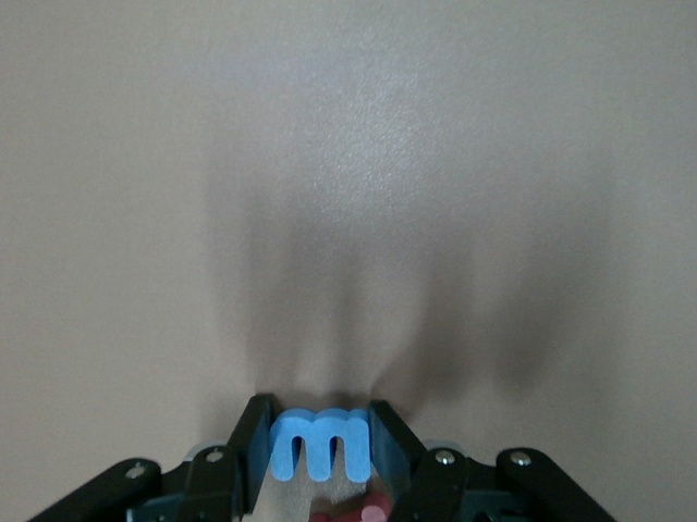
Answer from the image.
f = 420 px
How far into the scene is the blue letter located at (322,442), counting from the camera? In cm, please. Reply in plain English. It's 14.8 centimeters away.
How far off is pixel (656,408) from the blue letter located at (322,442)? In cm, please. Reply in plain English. Straight line: 11.4 centimeters.
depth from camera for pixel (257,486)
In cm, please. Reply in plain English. It's roughly 13.2 centimeters from the lens.
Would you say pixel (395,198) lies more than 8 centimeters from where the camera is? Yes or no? Yes
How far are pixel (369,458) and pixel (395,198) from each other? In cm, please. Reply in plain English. Best guess: 9.1 centimeters.
